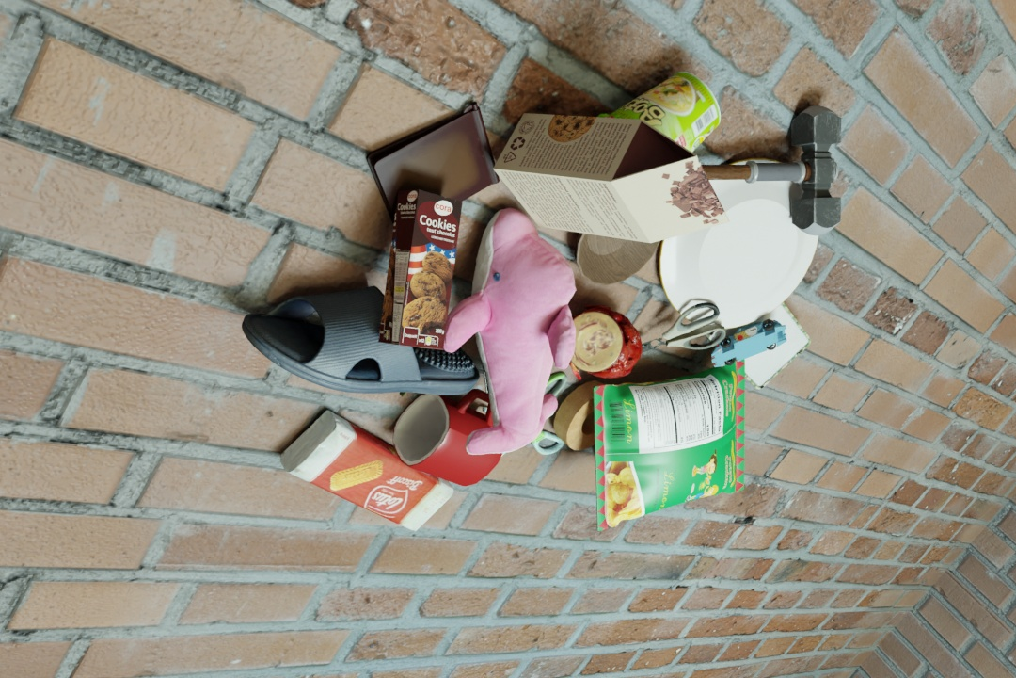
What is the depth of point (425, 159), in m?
0.810
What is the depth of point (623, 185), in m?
0.778
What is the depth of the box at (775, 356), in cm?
124.0
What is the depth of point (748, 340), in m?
1.160
